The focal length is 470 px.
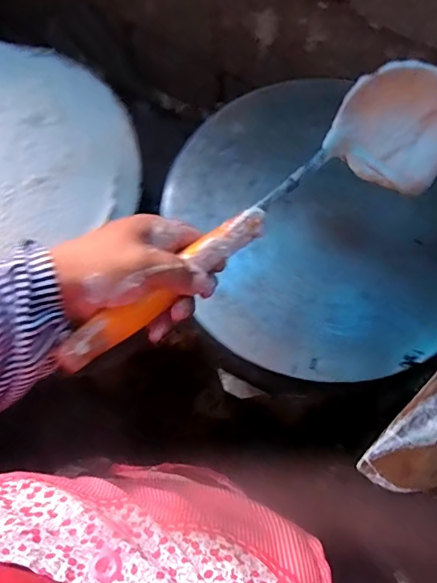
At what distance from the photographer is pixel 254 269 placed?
20.30 inches

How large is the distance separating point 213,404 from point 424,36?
97.6 centimetres

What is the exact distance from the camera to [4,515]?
237 millimetres

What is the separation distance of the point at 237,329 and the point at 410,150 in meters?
0.234

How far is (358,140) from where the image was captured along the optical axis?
41.2 cm

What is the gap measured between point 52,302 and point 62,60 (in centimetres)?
45.9

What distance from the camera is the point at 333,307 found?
498mm

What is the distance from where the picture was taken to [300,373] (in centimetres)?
49.3

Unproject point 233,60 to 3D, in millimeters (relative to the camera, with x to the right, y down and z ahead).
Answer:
(26, -391, 838)

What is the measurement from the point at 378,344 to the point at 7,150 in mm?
472

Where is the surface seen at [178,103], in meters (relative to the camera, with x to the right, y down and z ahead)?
(-0.079, -0.366, 0.955)

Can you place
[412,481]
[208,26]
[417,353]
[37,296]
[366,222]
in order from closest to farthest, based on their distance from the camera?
[37,296] → [412,481] → [417,353] → [366,222] → [208,26]

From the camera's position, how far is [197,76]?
3.028ft

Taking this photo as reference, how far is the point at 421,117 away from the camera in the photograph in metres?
0.393

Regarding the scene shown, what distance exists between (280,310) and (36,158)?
1.090 feet

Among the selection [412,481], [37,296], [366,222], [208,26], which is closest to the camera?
[37,296]

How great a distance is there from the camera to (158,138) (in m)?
1.024

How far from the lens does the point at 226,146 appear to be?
0.579 metres

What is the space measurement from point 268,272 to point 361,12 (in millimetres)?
412

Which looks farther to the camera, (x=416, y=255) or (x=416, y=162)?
(x=416, y=255)

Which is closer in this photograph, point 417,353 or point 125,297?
point 125,297

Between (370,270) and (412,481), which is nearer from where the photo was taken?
(412,481)

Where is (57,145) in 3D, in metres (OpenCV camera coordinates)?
(-0.188, -0.169, 0.565)
